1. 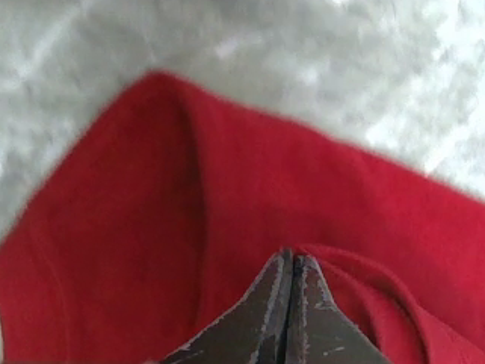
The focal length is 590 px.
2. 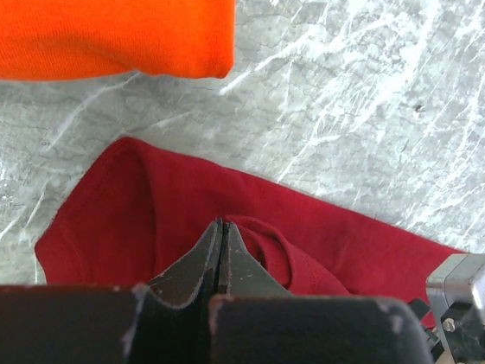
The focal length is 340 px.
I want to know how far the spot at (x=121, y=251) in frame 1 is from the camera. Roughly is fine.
Estimated at 8 in.
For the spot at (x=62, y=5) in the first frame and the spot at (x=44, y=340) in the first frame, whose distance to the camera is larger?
It would be the spot at (x=44, y=340) in the first frame.
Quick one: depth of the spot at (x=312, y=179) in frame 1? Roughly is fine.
It's about 8 in away.
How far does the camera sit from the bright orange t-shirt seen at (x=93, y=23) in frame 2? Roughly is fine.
The camera is 3 in from the bright orange t-shirt seen at (x=93, y=23) in frame 2.
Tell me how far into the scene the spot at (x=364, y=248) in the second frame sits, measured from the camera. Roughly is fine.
Close to 13 in.
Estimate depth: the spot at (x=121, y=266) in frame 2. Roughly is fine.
Somewhere near 8 in.
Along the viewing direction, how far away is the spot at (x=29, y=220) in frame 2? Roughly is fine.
Estimated at 7 in.
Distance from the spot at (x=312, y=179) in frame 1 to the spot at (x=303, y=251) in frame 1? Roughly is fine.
My estimate is 1 in.
